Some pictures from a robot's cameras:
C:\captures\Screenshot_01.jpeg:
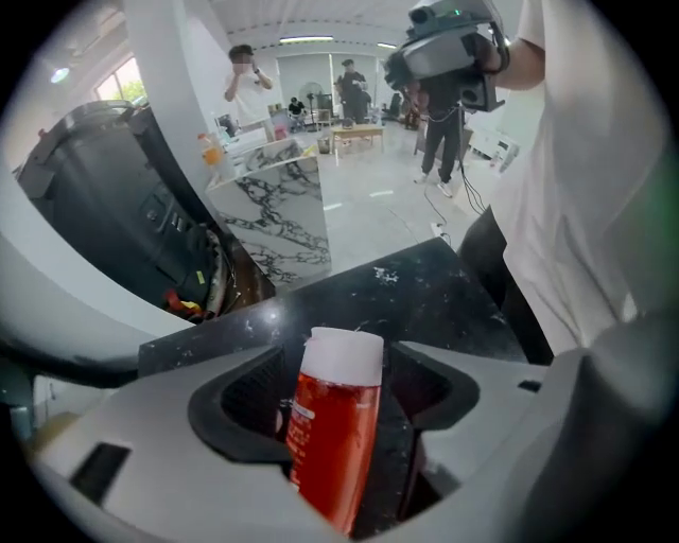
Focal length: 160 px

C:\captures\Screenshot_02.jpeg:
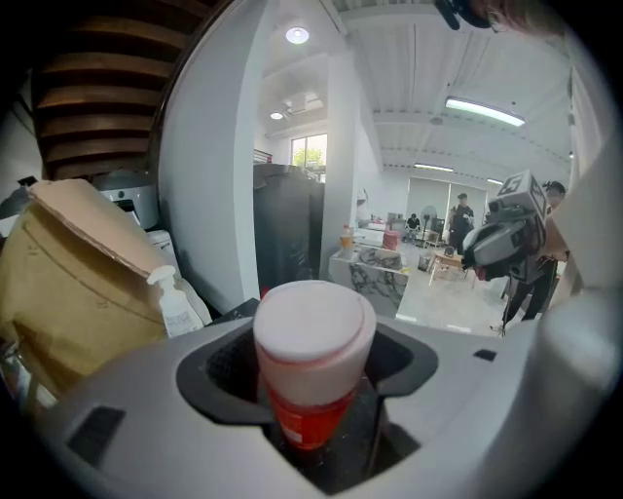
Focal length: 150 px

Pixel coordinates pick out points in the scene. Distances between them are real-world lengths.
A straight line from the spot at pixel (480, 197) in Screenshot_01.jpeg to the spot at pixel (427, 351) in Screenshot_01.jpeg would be 289.7 centimeters long.
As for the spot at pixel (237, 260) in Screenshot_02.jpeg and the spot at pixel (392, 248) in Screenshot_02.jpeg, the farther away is the spot at pixel (392, 248) in Screenshot_02.jpeg.
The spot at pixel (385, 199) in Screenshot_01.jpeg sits 182.4 centimeters from the camera.
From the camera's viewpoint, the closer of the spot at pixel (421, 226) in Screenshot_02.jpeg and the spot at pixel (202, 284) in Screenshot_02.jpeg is the spot at pixel (202, 284) in Screenshot_02.jpeg.
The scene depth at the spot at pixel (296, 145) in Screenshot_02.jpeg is 476.8 centimeters.
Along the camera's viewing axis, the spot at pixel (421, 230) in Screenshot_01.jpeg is 152.1 centimeters out.
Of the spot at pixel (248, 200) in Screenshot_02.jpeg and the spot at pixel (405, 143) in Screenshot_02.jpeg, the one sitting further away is the spot at pixel (405, 143) in Screenshot_02.jpeg.
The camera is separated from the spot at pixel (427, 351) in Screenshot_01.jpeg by 6.3 centimeters.
